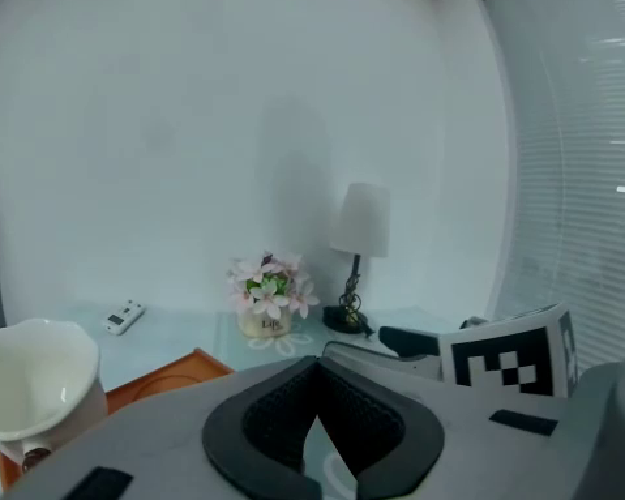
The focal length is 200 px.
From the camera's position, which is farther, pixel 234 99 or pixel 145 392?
pixel 234 99

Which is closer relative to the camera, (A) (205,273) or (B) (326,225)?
(A) (205,273)

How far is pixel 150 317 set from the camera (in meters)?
0.363

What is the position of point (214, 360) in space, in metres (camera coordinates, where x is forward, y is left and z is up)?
(0.199, 0.116, -0.131)

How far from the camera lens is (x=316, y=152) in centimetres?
50.5

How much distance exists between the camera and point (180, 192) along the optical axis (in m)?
0.402

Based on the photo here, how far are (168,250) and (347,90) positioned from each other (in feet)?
2.178

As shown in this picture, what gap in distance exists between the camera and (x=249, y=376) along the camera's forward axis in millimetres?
78

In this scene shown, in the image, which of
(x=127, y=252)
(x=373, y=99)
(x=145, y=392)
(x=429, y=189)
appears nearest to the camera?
(x=145, y=392)

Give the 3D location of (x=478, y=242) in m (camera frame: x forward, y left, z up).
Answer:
(0.557, -0.561, 0.034)

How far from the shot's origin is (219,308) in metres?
0.473

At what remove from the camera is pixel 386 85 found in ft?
1.804

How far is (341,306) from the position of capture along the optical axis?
519mm

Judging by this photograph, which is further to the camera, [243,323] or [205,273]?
[205,273]

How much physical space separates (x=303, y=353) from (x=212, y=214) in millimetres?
374

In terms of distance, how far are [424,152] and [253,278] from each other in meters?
0.724

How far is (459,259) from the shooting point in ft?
2.003

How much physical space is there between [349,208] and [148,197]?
0.483 metres

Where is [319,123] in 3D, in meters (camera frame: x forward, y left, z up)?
(0.495, -0.018, 0.349)

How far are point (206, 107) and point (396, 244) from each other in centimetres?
68.0

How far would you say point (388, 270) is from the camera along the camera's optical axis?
65.1 centimetres

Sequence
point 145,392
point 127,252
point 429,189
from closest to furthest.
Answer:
1. point 145,392
2. point 127,252
3. point 429,189

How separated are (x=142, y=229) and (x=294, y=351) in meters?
0.445
